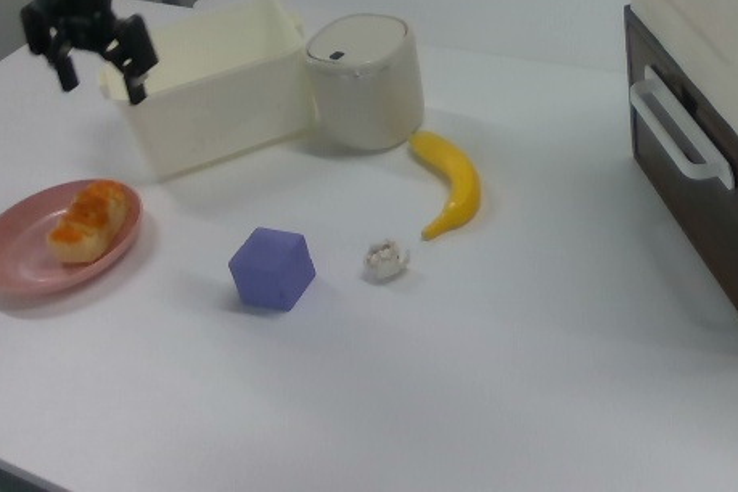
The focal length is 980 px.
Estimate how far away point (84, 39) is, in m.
1.03
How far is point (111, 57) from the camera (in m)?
1.03
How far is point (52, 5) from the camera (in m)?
0.99
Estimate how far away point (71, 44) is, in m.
1.05
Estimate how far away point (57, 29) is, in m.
1.04
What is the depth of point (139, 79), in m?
1.06
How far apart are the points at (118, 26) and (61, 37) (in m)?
0.08
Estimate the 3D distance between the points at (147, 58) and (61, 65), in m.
0.12
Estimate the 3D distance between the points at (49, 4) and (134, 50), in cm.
9.4
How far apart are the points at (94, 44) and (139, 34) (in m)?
0.05
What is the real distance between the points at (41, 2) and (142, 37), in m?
0.10
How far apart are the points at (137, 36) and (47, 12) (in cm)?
9.0
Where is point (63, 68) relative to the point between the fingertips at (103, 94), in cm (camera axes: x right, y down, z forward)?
-4.3, -2.9, -0.5
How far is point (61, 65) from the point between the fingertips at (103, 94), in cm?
5.5
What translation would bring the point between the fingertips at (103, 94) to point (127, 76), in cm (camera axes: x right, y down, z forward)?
4.4, -1.8, -4.7
